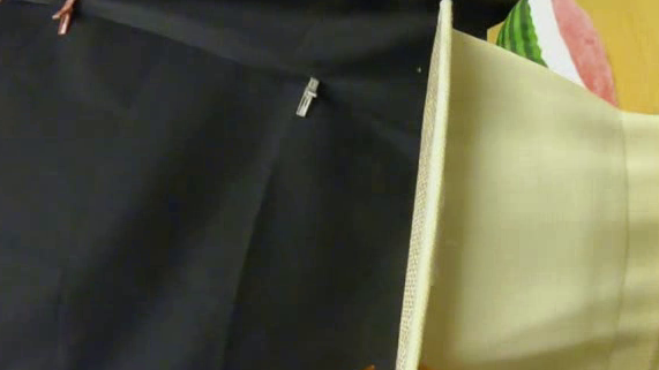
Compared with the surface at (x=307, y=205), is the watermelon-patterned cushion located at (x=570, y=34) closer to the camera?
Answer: Yes
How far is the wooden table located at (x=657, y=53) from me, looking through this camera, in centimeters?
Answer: 34.7 centimeters
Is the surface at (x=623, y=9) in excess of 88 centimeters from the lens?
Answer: No
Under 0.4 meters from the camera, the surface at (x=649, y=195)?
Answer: Yes
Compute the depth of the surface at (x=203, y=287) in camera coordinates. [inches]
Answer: 28.7 inches
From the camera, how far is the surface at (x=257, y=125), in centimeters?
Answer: 84.9 centimeters
